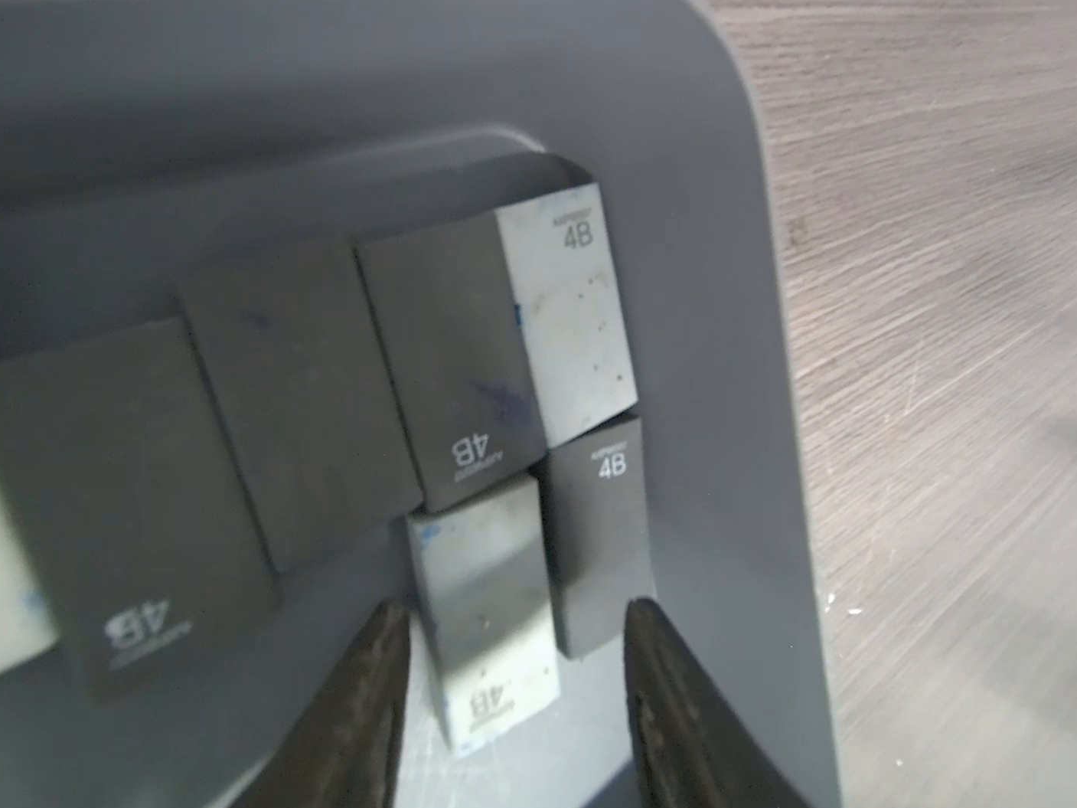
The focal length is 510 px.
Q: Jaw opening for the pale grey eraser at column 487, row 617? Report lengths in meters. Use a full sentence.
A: The true width of the pale grey eraser at column 487, row 617 is 0.024 meters.
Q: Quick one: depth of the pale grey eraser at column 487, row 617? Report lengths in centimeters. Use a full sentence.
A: From the lens, the pale grey eraser at column 487, row 617 is about 8.8 centimeters away.
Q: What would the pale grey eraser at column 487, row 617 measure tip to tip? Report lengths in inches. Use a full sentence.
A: The maximum extent of the pale grey eraser at column 487, row 617 is roughly 1.7 inches.
